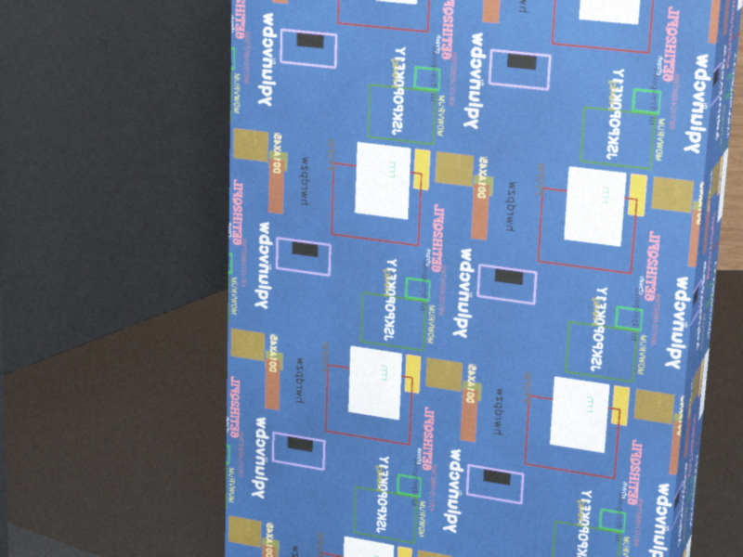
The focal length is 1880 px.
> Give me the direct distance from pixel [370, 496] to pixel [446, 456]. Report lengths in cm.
3.8
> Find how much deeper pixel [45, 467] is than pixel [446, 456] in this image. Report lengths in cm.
22.2
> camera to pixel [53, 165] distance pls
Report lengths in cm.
77.1
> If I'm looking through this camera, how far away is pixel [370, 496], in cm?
75.3
